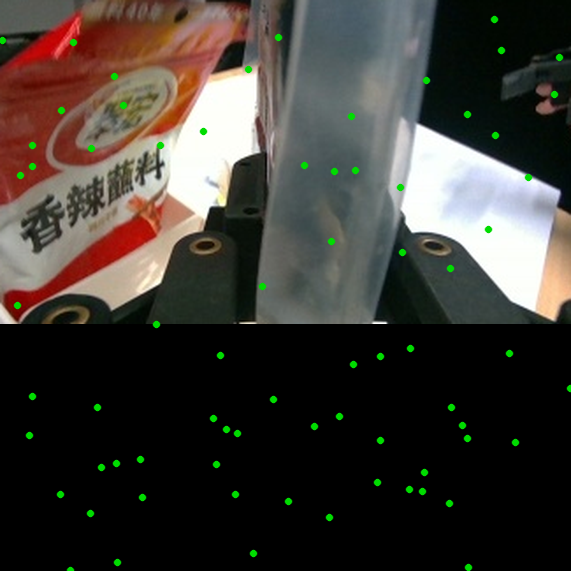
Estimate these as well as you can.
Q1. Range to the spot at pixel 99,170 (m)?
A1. About 0.208 m

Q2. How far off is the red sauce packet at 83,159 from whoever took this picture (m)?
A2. About 0.194 m

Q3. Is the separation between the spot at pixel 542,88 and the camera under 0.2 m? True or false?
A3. False

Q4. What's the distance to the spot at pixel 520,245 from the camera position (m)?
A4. About 0.446 m

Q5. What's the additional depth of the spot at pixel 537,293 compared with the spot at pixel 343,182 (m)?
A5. About 0.331 m

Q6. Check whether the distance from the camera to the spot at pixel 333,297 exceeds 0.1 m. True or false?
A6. False

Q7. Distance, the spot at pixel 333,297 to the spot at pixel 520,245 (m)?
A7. About 0.469 m

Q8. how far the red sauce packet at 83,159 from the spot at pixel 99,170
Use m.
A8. About 0.016 m

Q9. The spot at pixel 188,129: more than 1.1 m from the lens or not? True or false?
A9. False

